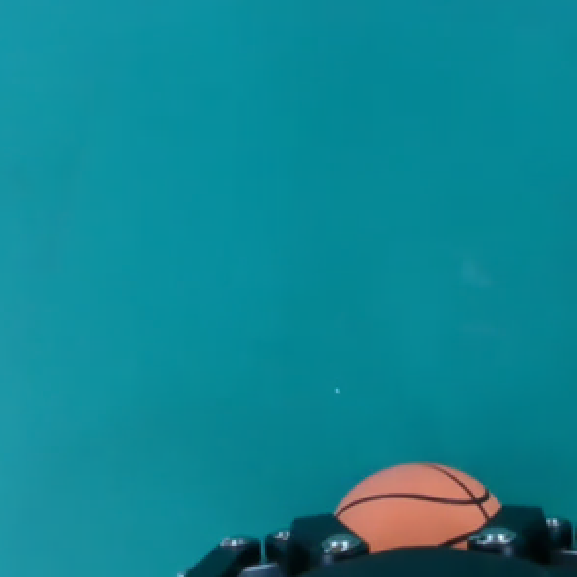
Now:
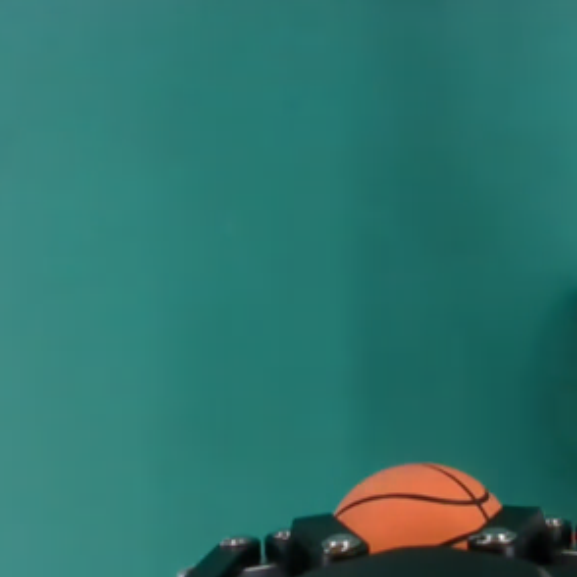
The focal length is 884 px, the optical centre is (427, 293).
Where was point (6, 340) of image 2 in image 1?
[79, 514]
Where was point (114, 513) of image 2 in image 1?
out of view
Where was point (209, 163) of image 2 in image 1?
[425, 168]
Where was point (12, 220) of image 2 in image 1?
[84, 295]
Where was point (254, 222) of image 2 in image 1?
[513, 265]
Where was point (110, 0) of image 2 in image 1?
out of view
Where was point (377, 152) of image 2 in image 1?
out of view
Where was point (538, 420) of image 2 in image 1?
out of view
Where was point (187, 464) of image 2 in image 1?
out of view
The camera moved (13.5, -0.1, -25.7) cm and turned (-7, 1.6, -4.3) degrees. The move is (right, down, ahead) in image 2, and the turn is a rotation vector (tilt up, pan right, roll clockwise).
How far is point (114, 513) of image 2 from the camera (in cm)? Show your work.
Same point in image 1: out of view, so can't triangulate
Estimated depth: about 57.7 cm
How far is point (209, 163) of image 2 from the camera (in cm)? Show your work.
Same point in image 1: (425, 168)
Lens distortion: small
With the camera's turn undone = (425, 168) rotated by (7, -1.6, 4.3) degrees = (414, 55)
Shift in x = 414 - 209 = 205 px
Pixels from centre = 414 - 427 = -13 px
Depth = (focal length * move right - pixels from centre * move ahead) / shift = (884 * 13.5 - (-13) * (-25.7)) / 205 = (11934 - 334.1) / 205 = 11599.9 / 205 = 56.6 cm
